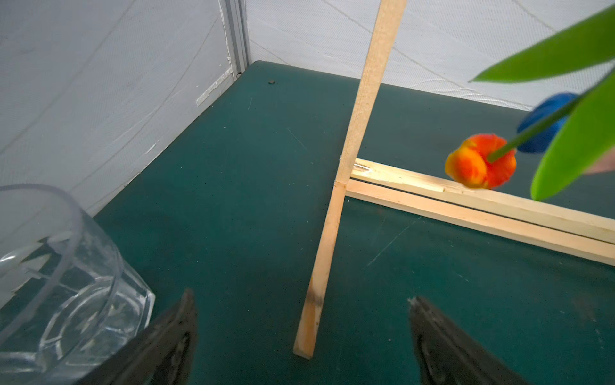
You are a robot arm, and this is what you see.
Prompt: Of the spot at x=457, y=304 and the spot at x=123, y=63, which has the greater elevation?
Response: the spot at x=123, y=63

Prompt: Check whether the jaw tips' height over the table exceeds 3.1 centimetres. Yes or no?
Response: yes

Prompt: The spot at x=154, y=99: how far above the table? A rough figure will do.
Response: around 2 centimetres

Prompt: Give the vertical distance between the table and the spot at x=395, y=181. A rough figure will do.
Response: around 4 centimetres

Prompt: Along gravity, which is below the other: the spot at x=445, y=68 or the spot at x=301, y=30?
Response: the spot at x=445, y=68

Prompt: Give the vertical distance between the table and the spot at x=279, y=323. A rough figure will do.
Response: around 0 centimetres

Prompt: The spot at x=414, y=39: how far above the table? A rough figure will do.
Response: around 6 centimetres

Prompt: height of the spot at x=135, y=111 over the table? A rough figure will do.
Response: around 2 centimetres

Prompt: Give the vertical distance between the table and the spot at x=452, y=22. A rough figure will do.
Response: around 9 centimetres

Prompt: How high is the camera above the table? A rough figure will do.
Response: around 17 centimetres

